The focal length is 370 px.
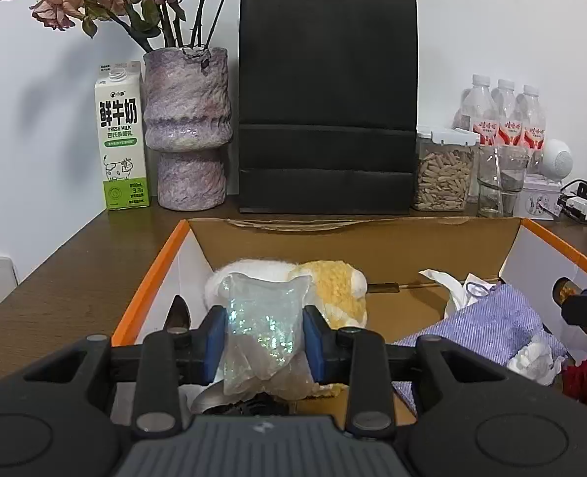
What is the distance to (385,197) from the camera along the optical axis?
0.530 metres

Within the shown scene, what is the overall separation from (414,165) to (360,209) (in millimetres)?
105

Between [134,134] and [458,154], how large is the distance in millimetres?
497

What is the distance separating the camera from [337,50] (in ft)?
1.505

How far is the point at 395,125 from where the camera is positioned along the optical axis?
493 millimetres

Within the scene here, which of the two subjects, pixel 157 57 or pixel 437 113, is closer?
pixel 157 57

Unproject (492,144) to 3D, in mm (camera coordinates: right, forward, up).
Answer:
(349, 561, 159)

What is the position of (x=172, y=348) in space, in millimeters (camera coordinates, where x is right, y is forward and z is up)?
(-30, 87, -28)

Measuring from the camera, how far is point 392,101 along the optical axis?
481 millimetres

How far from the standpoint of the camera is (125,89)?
0.477m

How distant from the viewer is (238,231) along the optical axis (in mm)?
310

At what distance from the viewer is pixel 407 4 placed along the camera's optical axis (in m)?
0.421

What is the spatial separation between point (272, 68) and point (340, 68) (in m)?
0.094

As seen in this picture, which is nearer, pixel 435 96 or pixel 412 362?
pixel 412 362

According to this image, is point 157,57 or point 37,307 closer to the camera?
point 37,307

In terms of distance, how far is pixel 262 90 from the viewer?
47.7 cm

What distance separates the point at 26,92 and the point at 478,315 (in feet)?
2.648

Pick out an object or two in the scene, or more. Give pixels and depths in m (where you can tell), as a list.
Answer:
- milk carton [123,137]: 0.503 m
- black paper bag [327,101]: 0.485 m
- glass [499,181]
